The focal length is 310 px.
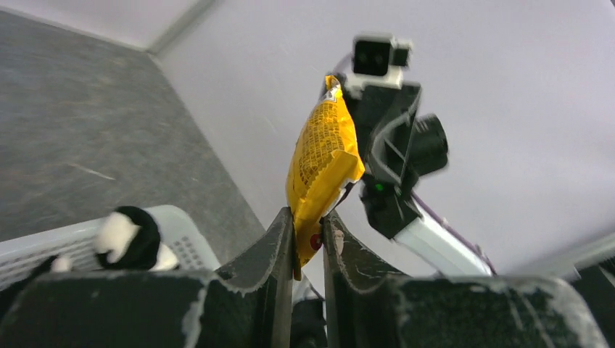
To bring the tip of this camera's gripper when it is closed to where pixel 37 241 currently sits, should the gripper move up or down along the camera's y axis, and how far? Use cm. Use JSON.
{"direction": "down", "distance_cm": 4.1}

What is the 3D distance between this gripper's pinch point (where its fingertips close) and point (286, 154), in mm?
707

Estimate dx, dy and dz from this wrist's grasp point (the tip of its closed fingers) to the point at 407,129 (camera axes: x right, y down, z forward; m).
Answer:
(0.095, -0.063, 0.156)

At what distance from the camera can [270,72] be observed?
824 millimetres

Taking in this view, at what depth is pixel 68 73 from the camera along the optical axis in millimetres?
561

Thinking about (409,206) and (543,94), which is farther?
(543,94)

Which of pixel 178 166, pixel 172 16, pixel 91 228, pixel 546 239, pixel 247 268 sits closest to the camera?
pixel 247 268

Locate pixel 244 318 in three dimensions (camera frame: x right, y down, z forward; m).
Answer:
(-0.010, 0.022, 0.047)

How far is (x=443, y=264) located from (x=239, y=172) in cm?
58.4

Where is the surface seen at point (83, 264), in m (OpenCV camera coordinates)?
(-0.255, 0.100, 0.345)

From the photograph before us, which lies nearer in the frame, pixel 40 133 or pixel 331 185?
pixel 331 185

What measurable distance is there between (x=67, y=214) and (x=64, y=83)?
10.27 inches

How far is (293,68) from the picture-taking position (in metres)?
0.81

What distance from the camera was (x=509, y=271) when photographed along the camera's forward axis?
0.77m

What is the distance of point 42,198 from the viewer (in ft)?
1.34

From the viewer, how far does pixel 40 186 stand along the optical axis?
41.5 cm

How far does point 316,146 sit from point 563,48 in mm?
798

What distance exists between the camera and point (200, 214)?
664 millimetres

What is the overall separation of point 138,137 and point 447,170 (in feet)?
2.28

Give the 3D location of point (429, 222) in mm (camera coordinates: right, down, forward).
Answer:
(164, 67, 437)

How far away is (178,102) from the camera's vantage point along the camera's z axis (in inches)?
32.70

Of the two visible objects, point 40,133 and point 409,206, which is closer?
point 409,206

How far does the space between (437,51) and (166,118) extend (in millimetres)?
658

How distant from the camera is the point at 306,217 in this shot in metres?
0.13

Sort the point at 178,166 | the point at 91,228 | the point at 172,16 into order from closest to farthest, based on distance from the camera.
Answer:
the point at 91,228 < the point at 178,166 < the point at 172,16

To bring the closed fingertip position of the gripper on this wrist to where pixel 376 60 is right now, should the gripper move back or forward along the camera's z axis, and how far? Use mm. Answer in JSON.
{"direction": "forward", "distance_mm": 187}

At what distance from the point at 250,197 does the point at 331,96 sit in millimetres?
731
